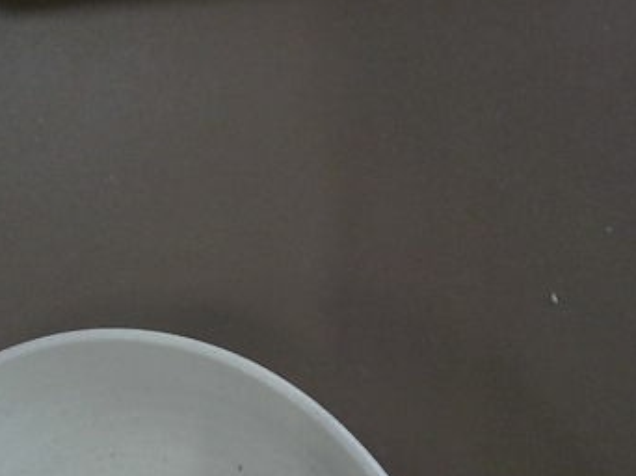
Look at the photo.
Query: How far away does point 47,56 sit from the point where this was shot?
Result: 30.0 cm
Query: Looking at this photo, what's the depth of point 129,13?
Result: 28.8 cm
Query: Camera distance of point 508,175?
Result: 21.3 cm
Query: Can you tell how far point 95,36 is from the camera?
Result: 29.2 cm
Query: Depth of point 324,164 from the viewer?
Result: 23.8 cm
